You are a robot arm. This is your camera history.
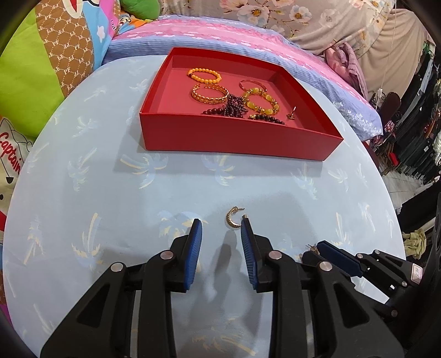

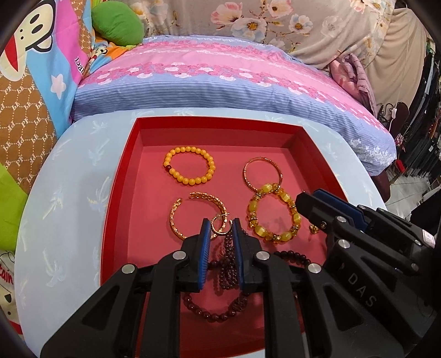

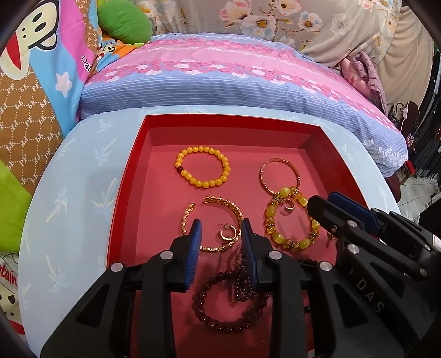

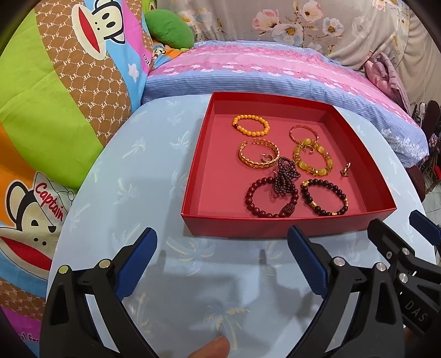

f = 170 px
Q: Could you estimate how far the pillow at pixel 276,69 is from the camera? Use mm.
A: about 454 mm
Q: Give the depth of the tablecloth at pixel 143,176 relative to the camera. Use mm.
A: about 224 mm
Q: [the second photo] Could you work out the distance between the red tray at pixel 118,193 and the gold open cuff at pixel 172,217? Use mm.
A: about 62 mm
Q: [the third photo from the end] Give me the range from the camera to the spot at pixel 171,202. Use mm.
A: about 179 mm
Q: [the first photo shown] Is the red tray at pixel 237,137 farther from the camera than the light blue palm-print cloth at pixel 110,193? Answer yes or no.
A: yes
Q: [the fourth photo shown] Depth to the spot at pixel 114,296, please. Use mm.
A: about 45 mm
